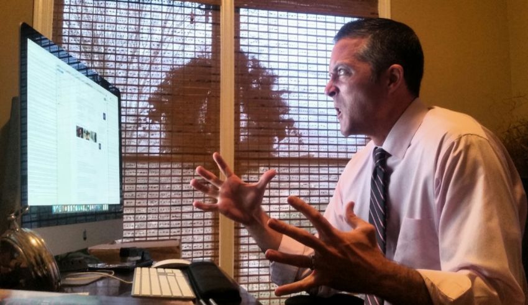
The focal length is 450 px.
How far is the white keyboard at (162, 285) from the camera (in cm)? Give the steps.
Endpoints: (131, 291), (195, 294)
True size ≈ 13.7 cm
Apparent size = √((195 − 131)² + (294 − 291)²) = 64 px
Depth = focal length × true size ÷ apparent size = 450 × 13.7 ÷ 64 = 96.3 cm
